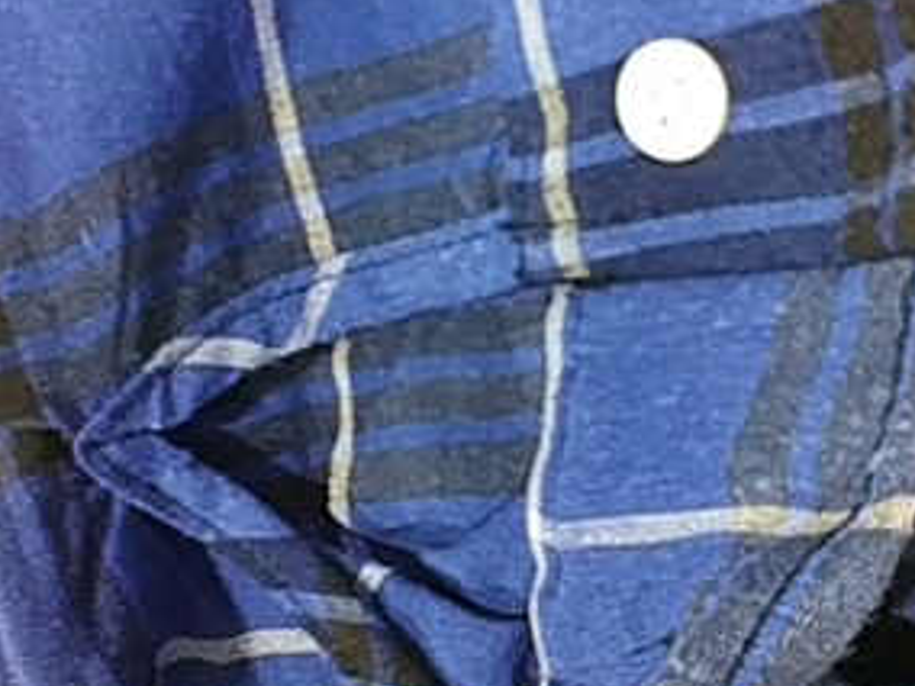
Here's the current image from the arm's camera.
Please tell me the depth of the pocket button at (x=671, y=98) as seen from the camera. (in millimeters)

113 mm.

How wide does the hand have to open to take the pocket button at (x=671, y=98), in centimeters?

1.3 cm.

